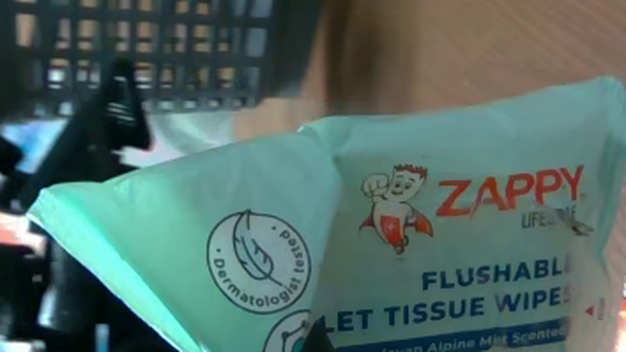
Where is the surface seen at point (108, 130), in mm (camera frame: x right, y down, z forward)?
(-157, -35, 425)

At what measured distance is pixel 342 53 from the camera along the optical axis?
0.43 metres

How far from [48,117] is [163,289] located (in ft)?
1.39

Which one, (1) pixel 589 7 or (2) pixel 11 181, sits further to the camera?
(2) pixel 11 181

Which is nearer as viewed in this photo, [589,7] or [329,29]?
[589,7]

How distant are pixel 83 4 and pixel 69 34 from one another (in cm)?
2.7

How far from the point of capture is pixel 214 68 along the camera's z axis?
48.5 centimetres

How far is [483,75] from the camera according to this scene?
0.844 feet

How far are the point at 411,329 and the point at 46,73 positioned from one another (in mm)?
404

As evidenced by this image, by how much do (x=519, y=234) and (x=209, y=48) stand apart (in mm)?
396

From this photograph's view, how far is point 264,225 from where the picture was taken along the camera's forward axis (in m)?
0.08

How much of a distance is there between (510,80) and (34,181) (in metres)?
0.28

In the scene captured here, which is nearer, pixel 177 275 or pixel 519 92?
pixel 177 275

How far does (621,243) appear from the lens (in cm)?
18.6

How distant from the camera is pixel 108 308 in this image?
1.489 feet

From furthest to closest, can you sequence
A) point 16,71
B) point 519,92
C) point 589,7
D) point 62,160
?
point 16,71
point 62,160
point 519,92
point 589,7

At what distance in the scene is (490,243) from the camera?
4.52 inches

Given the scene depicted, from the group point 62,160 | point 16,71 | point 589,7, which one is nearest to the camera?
point 589,7

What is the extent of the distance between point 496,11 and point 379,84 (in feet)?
0.39

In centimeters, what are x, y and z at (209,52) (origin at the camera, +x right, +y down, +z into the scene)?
(-8.8, -10.5, 47.4)

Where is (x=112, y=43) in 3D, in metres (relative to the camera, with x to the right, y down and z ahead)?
(-0.159, -0.105, 0.436)

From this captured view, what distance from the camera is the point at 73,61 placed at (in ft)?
1.42

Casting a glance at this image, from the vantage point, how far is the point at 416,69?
0.32 metres
